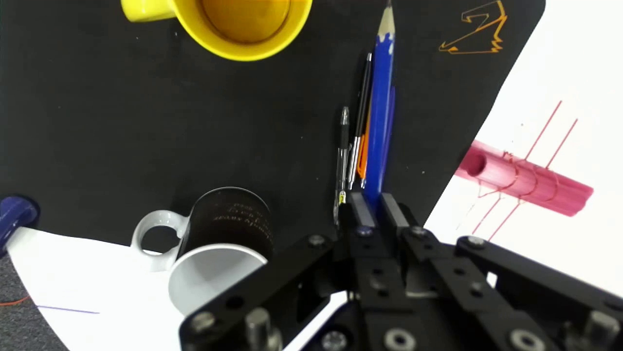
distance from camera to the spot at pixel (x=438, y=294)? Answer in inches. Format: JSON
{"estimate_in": 3.7}
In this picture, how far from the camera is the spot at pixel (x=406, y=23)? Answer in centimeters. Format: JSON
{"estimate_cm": 30.0}
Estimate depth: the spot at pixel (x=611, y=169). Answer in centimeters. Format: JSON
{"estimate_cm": 40.3}
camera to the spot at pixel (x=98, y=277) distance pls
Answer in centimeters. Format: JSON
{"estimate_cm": 36.8}
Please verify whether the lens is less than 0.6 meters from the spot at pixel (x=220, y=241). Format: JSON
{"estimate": true}
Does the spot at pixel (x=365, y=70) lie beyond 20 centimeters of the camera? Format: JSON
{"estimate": true}
